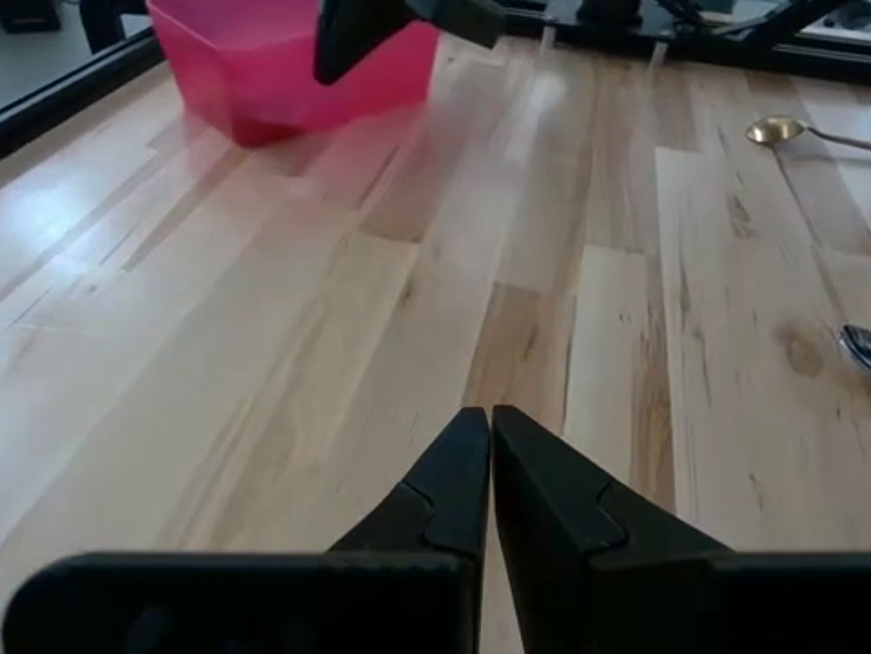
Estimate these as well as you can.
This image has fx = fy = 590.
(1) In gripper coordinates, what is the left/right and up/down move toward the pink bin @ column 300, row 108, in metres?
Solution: Go 0.107 m to the left and 0.063 m up.
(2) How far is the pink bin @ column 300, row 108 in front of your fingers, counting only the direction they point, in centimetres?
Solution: 33.4 cm more.
